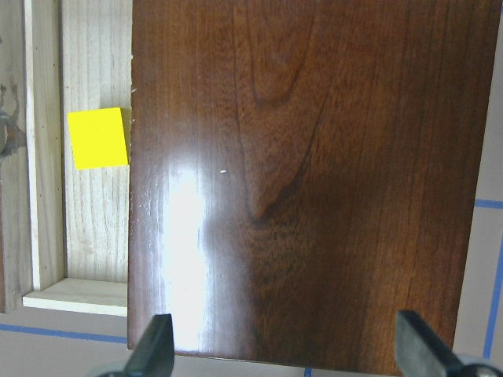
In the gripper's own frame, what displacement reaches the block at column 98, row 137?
148 mm left; 84 mm up; 166 mm forward
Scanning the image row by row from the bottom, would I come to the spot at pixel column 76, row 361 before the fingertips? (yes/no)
yes
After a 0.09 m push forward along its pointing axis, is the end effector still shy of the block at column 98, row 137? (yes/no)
yes
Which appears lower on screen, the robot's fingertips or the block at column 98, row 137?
the robot's fingertips
